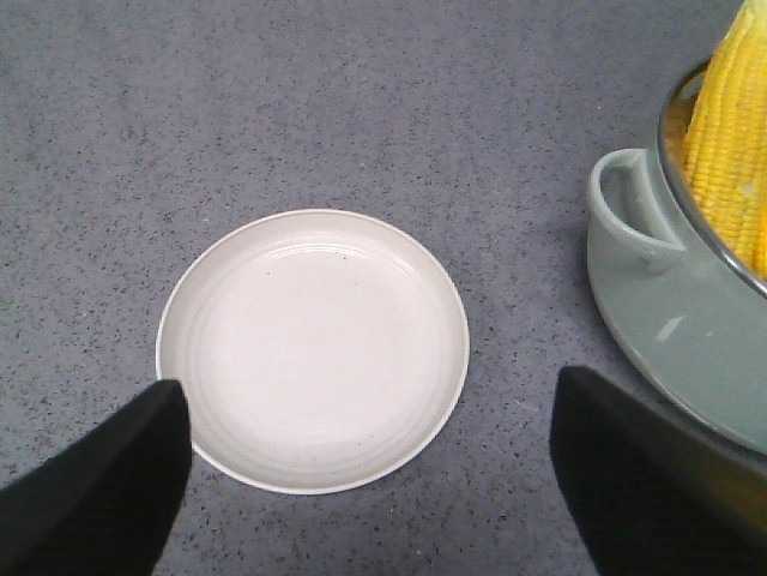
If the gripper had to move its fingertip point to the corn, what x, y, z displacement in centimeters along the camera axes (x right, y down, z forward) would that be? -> (19.8, -9.9, 21.1)
